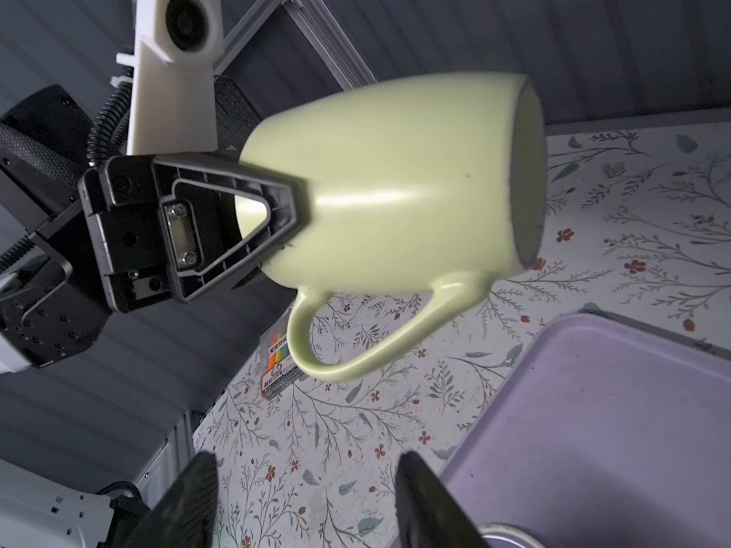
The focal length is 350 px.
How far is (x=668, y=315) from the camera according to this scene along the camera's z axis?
1.070 ft

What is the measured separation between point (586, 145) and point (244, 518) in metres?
0.621

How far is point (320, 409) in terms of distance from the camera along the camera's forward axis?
489 mm

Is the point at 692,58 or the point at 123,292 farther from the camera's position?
the point at 692,58

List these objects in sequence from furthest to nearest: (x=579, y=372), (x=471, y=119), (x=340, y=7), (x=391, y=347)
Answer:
(x=340, y=7), (x=579, y=372), (x=391, y=347), (x=471, y=119)

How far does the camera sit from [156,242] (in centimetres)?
15.5

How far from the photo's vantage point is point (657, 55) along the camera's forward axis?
1.387ft

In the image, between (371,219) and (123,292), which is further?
(123,292)

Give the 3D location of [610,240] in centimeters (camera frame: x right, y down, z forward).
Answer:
(23.3, -3.1, 39.0)

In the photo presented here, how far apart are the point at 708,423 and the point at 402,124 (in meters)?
0.297

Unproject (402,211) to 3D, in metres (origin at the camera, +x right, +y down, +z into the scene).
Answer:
(0.010, -0.018, 0.112)

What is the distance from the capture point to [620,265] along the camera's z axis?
370 millimetres

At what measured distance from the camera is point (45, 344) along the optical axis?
0.704ft

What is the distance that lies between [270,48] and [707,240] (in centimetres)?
65.8

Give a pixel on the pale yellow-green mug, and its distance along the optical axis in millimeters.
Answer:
(411, 189), 109 millimeters

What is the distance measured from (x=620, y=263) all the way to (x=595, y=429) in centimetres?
15.0

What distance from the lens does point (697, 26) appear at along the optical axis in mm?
385

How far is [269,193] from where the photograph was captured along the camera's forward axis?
5.01 inches
